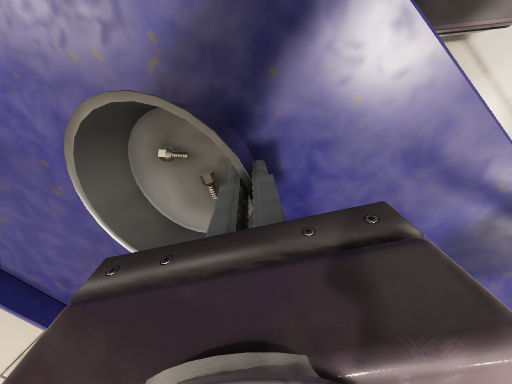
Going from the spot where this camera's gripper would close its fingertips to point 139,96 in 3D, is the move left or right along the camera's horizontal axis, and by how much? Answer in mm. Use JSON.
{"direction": "left", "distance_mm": 71}

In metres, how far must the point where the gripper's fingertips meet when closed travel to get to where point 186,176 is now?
0.085

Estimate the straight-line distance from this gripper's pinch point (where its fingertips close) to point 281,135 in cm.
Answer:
6.7

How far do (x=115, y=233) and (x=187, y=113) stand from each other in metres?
0.176

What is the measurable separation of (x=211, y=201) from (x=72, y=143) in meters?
0.133

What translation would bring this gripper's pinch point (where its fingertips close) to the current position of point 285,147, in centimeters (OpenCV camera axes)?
(3.8, -3.4, 4.2)

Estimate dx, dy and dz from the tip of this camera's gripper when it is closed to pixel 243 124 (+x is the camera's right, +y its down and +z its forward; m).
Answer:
(-0.008, -0.058, 0.038)

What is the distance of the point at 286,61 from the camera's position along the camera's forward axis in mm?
187

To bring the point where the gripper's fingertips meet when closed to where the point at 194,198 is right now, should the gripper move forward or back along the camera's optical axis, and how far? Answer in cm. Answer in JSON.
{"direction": "forward", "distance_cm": 5.8}

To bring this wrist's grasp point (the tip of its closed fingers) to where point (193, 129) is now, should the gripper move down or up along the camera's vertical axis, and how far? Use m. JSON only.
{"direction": "up", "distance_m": 0.045}

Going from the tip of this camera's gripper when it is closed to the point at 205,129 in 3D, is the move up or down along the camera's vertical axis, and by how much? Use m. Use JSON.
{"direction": "up", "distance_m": 0.026}

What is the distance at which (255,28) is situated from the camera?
0.586 ft

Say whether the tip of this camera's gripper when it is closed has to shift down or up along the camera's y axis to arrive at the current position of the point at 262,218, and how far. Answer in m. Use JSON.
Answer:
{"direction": "down", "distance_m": 0.028}

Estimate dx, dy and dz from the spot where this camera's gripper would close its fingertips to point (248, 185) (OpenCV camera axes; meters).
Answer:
(0.000, 0.011, -0.036)

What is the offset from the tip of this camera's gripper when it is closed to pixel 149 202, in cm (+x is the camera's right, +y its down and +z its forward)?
(-13.2, 2.9, 7.8)

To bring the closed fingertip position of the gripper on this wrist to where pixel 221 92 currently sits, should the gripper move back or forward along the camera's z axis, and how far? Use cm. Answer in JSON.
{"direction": "forward", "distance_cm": 2.5}

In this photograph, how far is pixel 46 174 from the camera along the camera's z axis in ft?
1.042

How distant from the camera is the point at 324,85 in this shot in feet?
0.625

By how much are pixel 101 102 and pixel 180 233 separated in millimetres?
168

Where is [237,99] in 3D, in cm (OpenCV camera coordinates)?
(-1.9, -9.6, 21.1)
